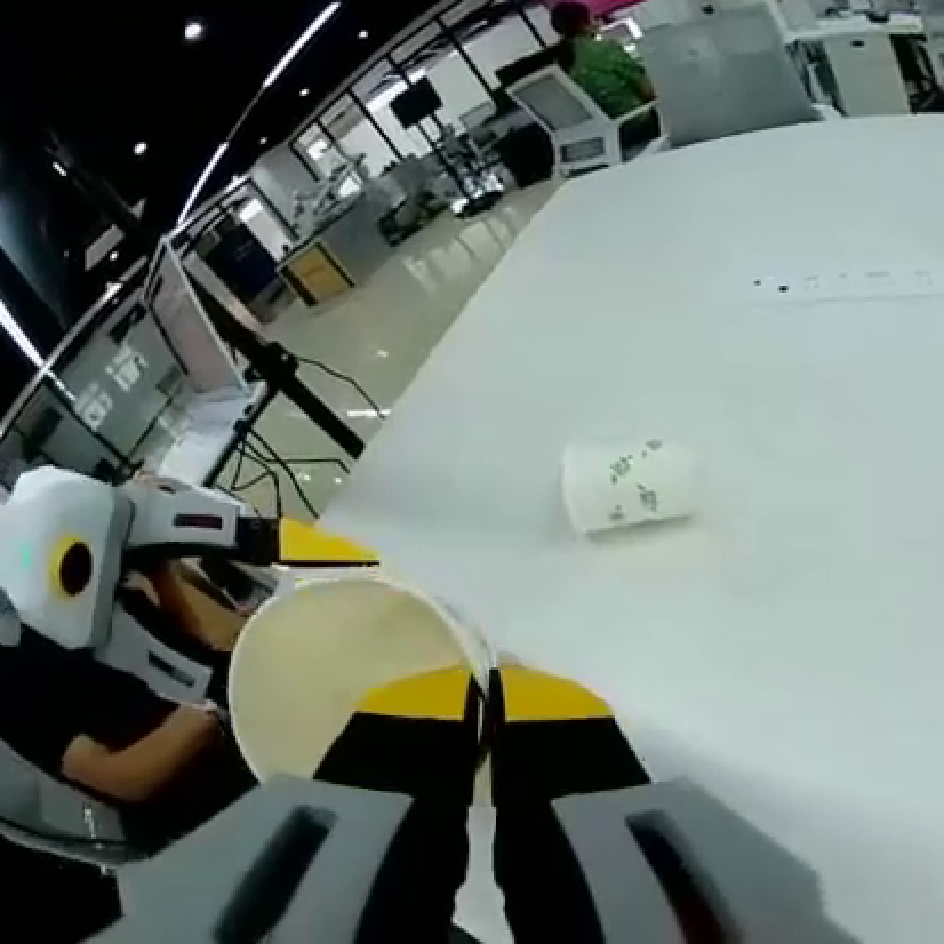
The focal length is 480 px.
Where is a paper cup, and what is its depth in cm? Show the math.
Position in the image: (618, 485)
Opposite edges: (628, 445), (631, 525)
Apparent span = √((631 - 628)² + (525 - 445)²) = 80 px
Physical span ≈ 5.4 cm
Distance = focal length × physical span / apparent span = 480 × 5.4 / 80 = 32.4 cm
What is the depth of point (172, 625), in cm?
19.7
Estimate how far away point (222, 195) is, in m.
4.991
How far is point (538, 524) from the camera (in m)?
0.395
